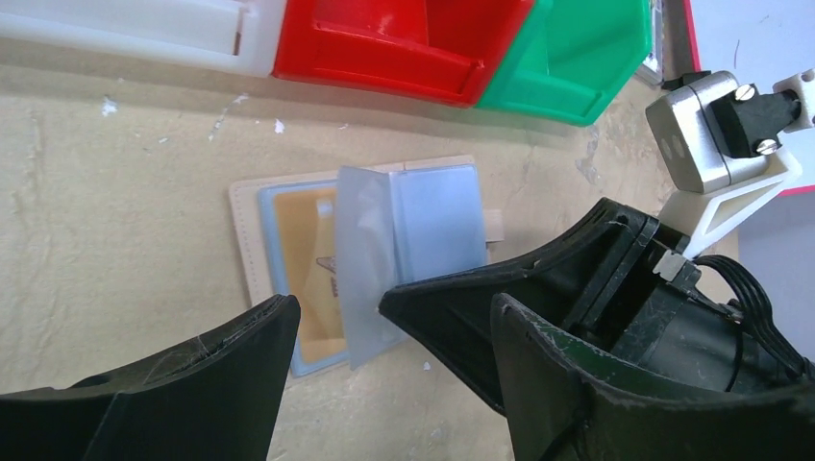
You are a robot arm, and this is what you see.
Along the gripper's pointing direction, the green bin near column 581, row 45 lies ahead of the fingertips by 23.1 centimetres.
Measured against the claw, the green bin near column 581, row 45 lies right.
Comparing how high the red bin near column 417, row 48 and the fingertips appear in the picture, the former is higher.
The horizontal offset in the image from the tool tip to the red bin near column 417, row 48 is 1.0 centimetres to the right.
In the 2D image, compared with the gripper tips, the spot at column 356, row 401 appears lower.
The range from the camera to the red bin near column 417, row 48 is 20.5 centimetres.
